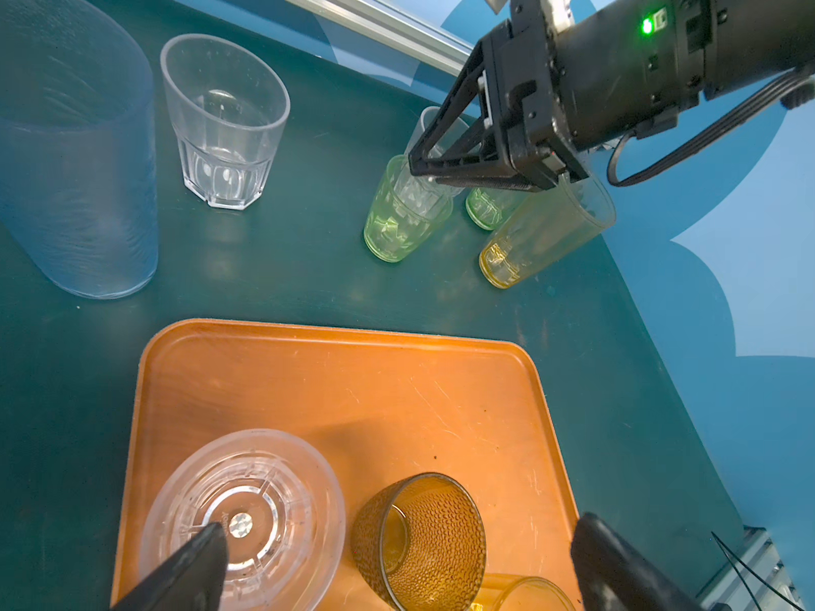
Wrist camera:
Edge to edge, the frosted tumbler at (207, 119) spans 8.3 centimetres.
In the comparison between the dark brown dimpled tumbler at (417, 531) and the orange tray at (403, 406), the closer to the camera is the dark brown dimpled tumbler.
